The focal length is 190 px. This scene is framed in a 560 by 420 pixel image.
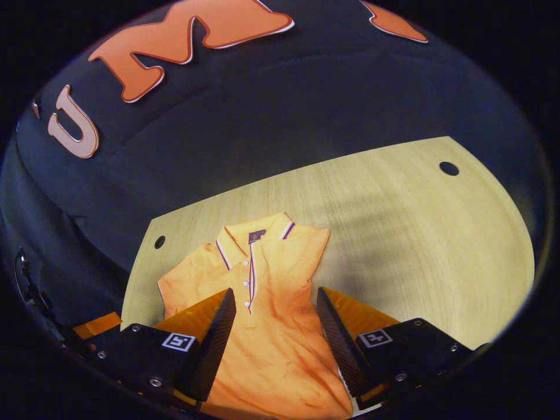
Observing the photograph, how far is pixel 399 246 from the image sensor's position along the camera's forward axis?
0.814ft

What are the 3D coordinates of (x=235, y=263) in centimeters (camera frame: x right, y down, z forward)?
(-8.0, 11.1, 31.8)

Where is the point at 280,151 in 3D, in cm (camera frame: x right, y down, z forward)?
(0.2, -15.0, 40.2)

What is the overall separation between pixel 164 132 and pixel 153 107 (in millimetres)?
76

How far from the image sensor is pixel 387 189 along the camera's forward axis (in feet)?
1.06

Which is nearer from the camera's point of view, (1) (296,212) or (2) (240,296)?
(2) (240,296)

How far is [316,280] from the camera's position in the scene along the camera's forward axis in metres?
0.27

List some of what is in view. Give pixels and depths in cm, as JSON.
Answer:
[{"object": "tabletop", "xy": [420, 233], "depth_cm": 24.4}, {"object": "orange polo shirt", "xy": [268, 315], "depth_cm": 23.1}, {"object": "button placket", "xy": [249, 280], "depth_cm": 28.3}]

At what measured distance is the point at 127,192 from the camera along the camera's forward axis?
1.500 feet

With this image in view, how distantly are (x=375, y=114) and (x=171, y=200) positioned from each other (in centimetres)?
61.6

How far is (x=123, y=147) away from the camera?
12.49 inches

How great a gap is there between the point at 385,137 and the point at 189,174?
1.643 ft

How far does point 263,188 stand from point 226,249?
0.628 ft

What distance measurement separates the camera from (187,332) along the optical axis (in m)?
0.07

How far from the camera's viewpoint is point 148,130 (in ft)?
0.98

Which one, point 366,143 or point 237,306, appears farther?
point 366,143

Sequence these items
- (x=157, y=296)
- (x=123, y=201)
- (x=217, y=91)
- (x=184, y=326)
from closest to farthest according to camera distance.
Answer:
(x=184, y=326)
(x=217, y=91)
(x=157, y=296)
(x=123, y=201)

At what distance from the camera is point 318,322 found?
0.21m
